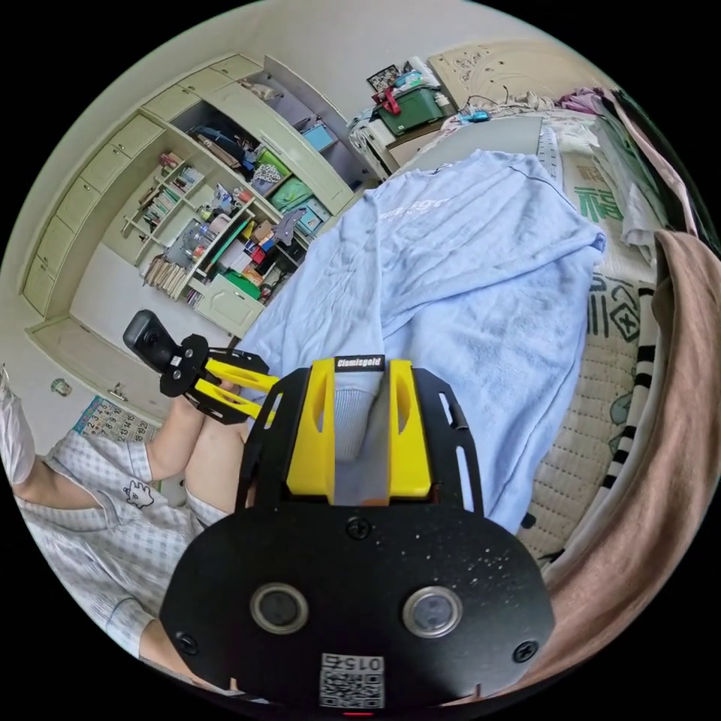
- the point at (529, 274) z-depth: 6.2 in.
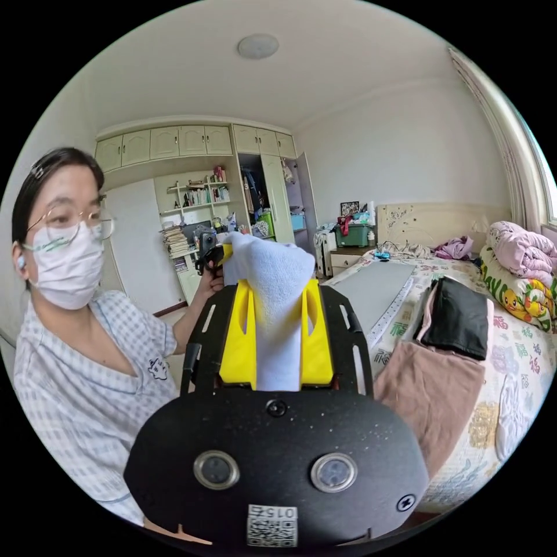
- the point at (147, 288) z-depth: 90.3 in.
